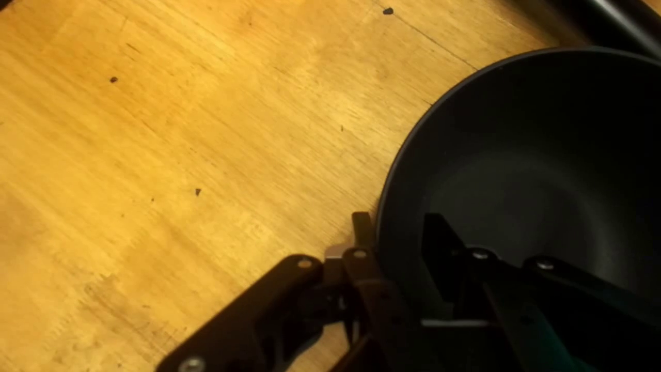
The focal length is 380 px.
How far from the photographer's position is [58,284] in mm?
227

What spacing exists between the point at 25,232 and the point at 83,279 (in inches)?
1.89

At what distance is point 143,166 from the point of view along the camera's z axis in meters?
0.235

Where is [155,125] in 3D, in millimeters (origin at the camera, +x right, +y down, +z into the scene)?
(-111, -39, 238)

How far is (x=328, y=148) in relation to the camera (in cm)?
23.1

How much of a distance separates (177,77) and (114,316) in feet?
0.495

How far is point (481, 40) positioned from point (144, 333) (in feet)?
0.882

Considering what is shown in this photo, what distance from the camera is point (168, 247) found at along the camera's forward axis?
0.227m

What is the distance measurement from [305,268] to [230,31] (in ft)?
0.619

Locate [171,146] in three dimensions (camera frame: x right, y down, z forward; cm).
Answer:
(-10.0, -2.5, 23.6)

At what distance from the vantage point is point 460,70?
0.234m

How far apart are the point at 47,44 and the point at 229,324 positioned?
0.853ft

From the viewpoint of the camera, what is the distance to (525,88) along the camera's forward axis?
0.174 m

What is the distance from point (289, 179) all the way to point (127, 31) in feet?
0.480

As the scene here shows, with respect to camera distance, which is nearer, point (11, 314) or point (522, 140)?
point (522, 140)

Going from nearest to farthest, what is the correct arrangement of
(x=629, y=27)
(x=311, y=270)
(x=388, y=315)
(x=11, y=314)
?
(x=388, y=315)
(x=311, y=270)
(x=629, y=27)
(x=11, y=314)

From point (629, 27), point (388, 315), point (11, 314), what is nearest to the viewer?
point (388, 315)

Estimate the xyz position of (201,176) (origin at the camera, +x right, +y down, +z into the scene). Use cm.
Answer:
(-8.0, -0.7, 23.2)

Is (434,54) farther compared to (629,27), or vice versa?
(434,54)

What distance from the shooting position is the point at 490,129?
19.2 centimetres

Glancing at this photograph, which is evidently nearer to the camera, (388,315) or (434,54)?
(388,315)

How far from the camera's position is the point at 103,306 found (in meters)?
0.224

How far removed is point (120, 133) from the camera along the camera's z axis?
239mm
